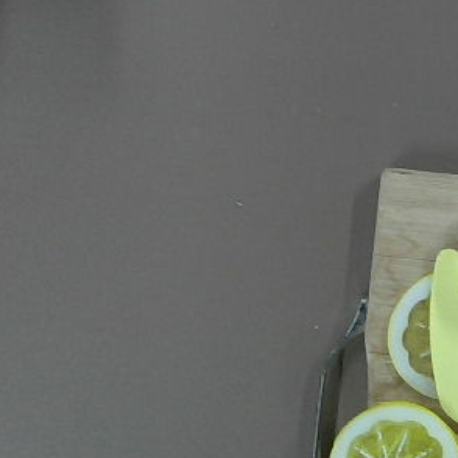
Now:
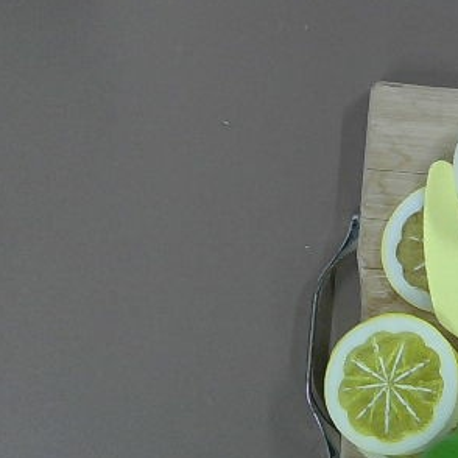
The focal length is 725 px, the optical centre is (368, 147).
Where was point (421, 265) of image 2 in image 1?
[427, 352]
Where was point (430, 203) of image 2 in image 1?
[437, 291]
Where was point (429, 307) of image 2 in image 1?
[433, 394]
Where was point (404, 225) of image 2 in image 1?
[411, 311]
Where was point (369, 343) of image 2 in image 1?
[373, 431]
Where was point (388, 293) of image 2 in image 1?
[394, 378]
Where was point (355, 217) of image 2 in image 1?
[364, 301]
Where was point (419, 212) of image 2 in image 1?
[426, 300]
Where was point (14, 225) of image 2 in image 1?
[36, 299]
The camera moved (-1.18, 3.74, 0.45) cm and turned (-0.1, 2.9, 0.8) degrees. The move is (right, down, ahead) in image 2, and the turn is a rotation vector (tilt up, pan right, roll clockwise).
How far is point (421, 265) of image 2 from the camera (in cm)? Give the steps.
In image 1: (427, 352)
Lens distortion: small
Corrected for the turn = (427, 352) rotated by (0.1, -2.9, -0.8) degrees = (393, 349)
Disparity in y = 349 - 265 = 84 px
Pixels from centre = 349 - 147 = 202 px
Depth = (focal length · move down - pixels from centre · move ahead) / disparity = (725 · 3.74 - 202 · 0.45) / 84 = (2711.5 - 90.9) / 84 = 2620.6 / 84 = 31.2 cm
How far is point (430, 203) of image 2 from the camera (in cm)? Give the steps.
In image 1: (437, 291)
Lens distortion: small
Corrected for the turn = (437, 291) rotated by (0.1, -2.9, -0.8) degrees = (402, 288)
Disparity in y = 288 - 203 = 85 px
Pixels from centre = 288 - 147 = 141 px
Depth = (focal length · move down - pixels from centre · move ahead) / disparity = (725 · 3.74 - 141 · 0.45) / 85 = (2711.5 - 63.45) / 85 = 2648.05 / 85 = 31.2 cm
